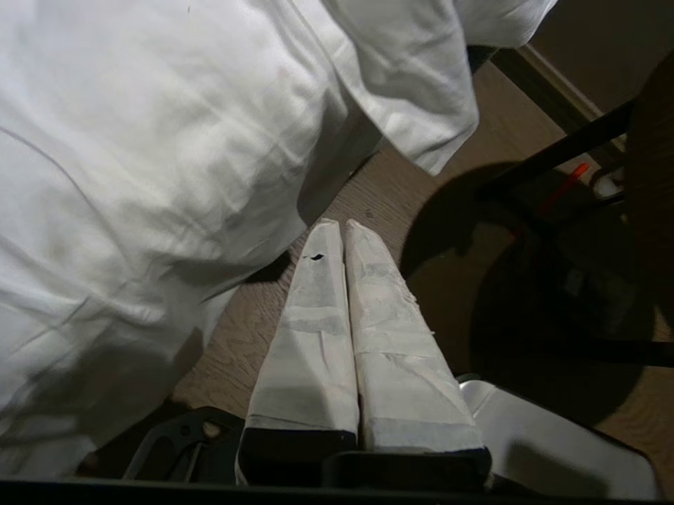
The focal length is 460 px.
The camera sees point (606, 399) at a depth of 875mm.
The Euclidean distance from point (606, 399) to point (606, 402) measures 6mm.
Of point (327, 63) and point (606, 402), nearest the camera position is point (327, 63).
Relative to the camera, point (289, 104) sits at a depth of 229mm.
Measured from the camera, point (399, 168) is 870mm away.
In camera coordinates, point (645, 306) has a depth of 919mm.
